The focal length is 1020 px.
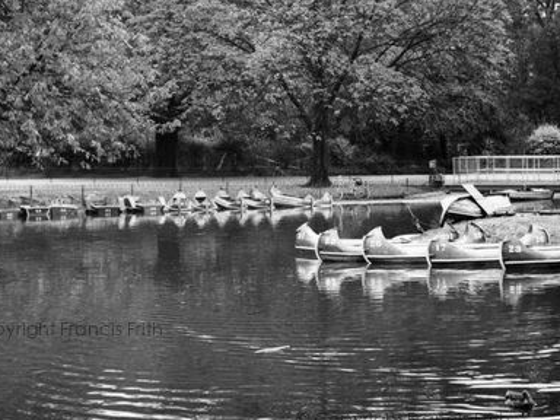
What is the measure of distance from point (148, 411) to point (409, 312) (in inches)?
314

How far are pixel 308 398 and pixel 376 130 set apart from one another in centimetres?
6467

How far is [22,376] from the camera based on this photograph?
14.5 metres

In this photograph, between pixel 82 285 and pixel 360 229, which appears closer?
pixel 82 285

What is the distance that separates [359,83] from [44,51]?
20583 mm

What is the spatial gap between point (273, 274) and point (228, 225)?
53.7 ft

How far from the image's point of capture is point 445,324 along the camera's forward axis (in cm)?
1781

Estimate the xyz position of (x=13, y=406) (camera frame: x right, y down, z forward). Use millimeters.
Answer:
(-3184, 2358, 12882)

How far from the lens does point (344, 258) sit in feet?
90.2

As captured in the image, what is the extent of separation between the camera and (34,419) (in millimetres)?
12206

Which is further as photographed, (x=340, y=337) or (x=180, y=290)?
(x=180, y=290)

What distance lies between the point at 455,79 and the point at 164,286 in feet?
141

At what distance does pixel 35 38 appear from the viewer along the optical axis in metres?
40.1

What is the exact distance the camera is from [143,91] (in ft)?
179

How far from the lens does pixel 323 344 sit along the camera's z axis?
1630 cm

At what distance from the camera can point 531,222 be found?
1214 inches

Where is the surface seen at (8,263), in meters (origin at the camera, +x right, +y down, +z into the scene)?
(-7.33, 1.42, 28.79)

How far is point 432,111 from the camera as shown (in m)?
64.0

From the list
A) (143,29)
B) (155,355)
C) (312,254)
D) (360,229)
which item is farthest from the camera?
(143,29)

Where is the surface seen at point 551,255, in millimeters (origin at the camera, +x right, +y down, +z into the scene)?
(6563, 1128, 24102)

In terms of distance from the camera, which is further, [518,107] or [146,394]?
[518,107]

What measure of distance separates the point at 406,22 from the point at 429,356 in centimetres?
4574

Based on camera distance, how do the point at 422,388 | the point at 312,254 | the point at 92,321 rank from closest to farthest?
1. the point at 422,388
2. the point at 92,321
3. the point at 312,254
